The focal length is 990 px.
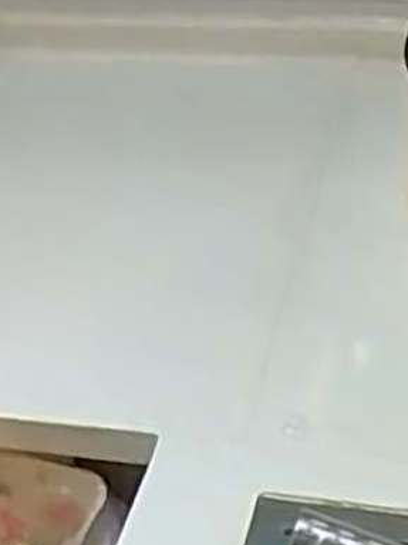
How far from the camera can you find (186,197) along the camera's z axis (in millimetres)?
1148

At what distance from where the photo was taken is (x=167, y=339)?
119.2cm

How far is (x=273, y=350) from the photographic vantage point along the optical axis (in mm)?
1078

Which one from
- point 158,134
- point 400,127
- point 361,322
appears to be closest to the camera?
point 400,127

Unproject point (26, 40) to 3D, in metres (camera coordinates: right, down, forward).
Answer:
(-0.205, -0.268, 1.179)

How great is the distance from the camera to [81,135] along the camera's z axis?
119.4 cm

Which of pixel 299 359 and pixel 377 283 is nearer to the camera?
pixel 377 283

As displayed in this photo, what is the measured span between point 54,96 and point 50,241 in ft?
0.574

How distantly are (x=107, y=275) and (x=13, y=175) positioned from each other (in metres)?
0.166

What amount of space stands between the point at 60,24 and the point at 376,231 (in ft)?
1.501

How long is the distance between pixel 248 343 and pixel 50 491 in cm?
32.4

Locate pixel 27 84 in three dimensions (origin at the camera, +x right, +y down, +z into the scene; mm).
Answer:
(-207, -221, 1199)

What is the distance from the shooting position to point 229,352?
1.139m

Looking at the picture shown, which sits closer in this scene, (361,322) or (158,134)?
(361,322)

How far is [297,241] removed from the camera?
1037 millimetres

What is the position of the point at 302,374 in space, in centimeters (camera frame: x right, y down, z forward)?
(10.8, 11.3, 107.5)

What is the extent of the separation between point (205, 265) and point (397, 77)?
0.981 feet

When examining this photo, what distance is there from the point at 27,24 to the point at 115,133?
0.514 feet

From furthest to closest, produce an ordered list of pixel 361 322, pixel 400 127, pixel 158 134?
pixel 158 134, pixel 361 322, pixel 400 127

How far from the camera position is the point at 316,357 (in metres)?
1.058

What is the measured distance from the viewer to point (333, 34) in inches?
43.18

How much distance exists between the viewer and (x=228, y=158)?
43.35 inches

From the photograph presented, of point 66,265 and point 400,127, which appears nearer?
point 400,127
